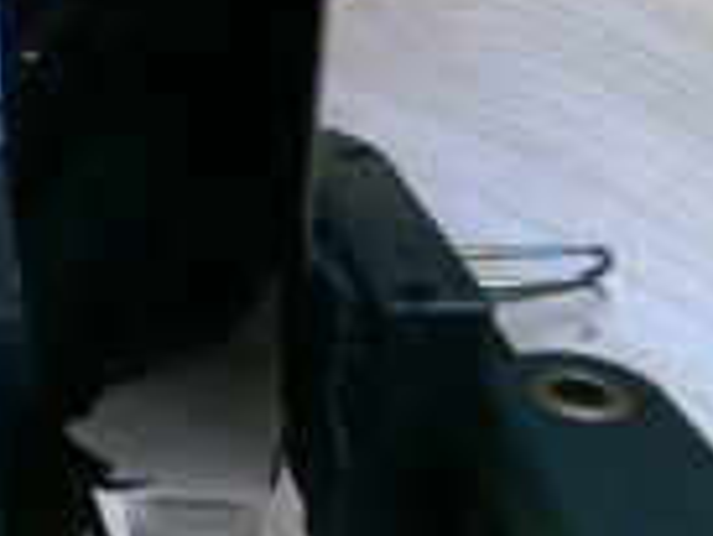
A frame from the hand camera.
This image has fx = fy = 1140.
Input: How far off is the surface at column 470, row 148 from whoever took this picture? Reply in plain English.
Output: The depth of the surface at column 470, row 148 is 27.3 centimeters.
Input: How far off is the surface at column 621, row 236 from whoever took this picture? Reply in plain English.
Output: The depth of the surface at column 621, row 236 is 25.9 centimeters.
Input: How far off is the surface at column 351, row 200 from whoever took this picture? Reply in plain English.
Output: The depth of the surface at column 351, row 200 is 9.2 centimeters.
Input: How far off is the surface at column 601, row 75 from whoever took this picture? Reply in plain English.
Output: The depth of the surface at column 601, row 75 is 28.2 centimeters.
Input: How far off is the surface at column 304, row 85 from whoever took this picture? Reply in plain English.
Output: The depth of the surface at column 304, row 85 is 6.3 centimeters.
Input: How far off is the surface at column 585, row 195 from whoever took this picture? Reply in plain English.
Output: The depth of the surface at column 585, row 195 is 26.5 centimeters.
